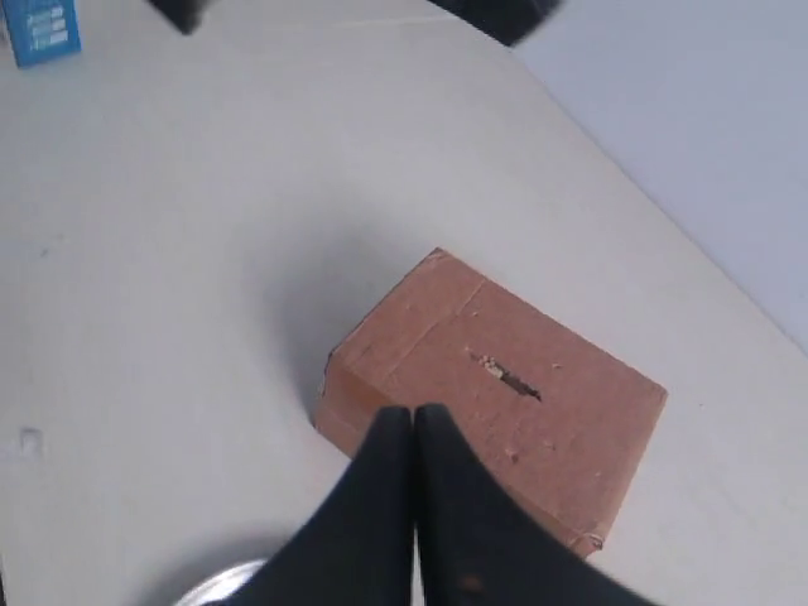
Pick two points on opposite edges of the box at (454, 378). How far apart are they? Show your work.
Real span ≈ 19.9 cm
Endpoints: (350, 333), (639, 458)
Apparent span = √((639 − 350)² + (458 − 333)²) = 315 px
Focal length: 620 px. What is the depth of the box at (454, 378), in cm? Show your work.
Depth = focal length × real span ÷ apparent span = 620 × 19.9 ÷ 315 = 39.2 cm
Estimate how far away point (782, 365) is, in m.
0.616
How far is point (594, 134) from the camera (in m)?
0.802
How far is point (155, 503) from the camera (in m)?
0.426
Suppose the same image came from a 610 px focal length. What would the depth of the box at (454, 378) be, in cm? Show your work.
Depth = focal length × real span ÷ apparent span = 610 × 19.9 ÷ 315 = 38.5 cm
